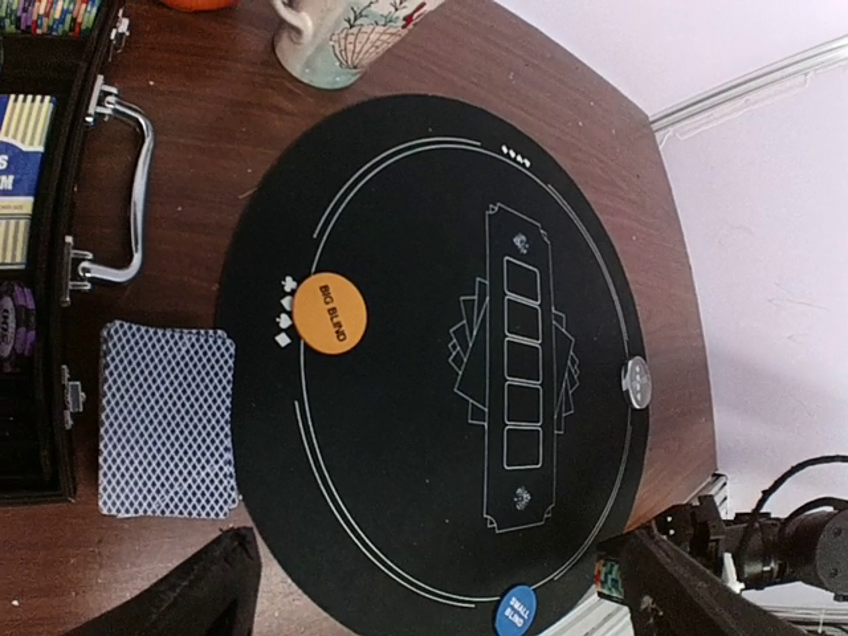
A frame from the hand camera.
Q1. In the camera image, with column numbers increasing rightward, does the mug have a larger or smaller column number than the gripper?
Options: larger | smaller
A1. smaller

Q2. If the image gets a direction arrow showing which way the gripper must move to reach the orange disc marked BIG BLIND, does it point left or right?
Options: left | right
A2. left

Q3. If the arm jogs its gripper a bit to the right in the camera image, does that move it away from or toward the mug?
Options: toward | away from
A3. away from

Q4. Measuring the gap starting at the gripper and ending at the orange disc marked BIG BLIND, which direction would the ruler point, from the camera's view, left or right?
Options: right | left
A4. left

